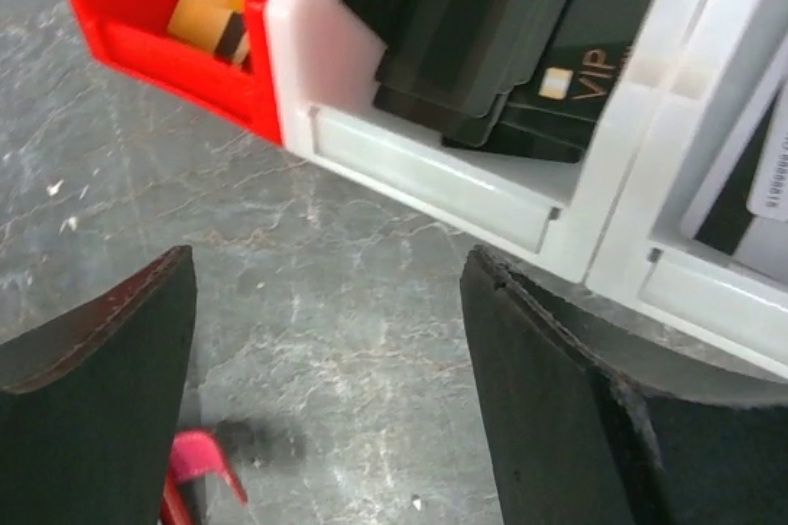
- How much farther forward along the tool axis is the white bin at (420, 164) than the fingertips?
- Around 2.3 inches forward.
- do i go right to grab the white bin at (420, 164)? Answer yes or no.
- Yes
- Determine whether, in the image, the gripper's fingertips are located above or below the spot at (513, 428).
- The gripper's fingertips appear above the spot at (513, 428) in the image.
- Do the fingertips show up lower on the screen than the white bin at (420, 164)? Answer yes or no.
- Yes.
